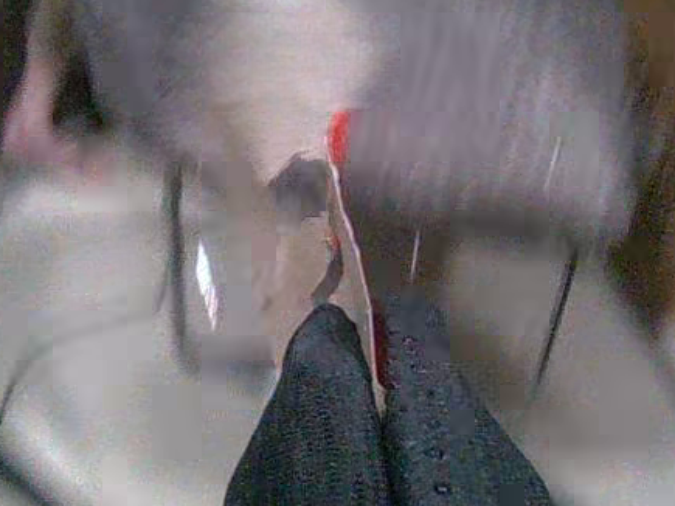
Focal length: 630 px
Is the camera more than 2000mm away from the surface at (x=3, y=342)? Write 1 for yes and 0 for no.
0
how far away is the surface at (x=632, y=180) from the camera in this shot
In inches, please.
About 18.7in from the camera.
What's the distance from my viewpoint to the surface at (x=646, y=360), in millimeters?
Roughly 832mm.
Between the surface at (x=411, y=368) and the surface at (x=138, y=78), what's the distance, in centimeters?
Estimated: 47.7cm.
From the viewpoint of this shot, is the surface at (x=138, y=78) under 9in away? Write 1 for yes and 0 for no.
0
